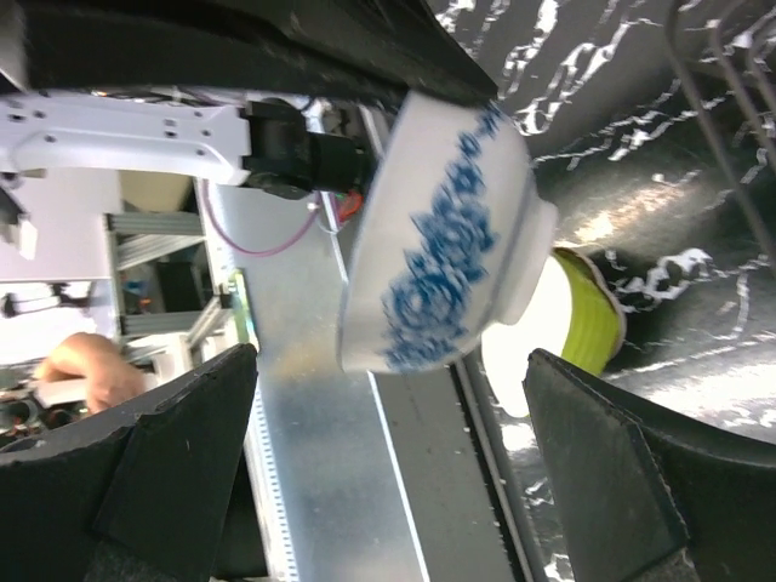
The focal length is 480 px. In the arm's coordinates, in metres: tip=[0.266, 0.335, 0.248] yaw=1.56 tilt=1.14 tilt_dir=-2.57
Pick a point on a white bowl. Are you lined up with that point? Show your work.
White bowl: at (454, 243)
Going straight down, the gripper lands at: (396, 356)
Error right in the picture: about 0.023 m
Error up in the picture: about 0.034 m
Picture right, in the arm's axes = (cos(yaw), sin(yaw)) = (cos(1.56), sin(1.56)) = (0.011, 1.000)
Picture up, in the arm's axes = (-sin(yaw), cos(yaw)) = (-1.000, 0.011)
Move = error right * picture right + error up * picture up = 0.023 * (0.011, 1.000) + 0.034 * (-1.000, 0.011) = (-0.034, 0.023) m
Target = tip + move = (0.266, 0.335) + (-0.034, 0.023) = (0.232, 0.358) m
Distance to move = sqrt((-0.034)^2 + 0.023^2) = 0.041 m
Lined up (within 0.02 m)? 0.041 >= 0.02, so no
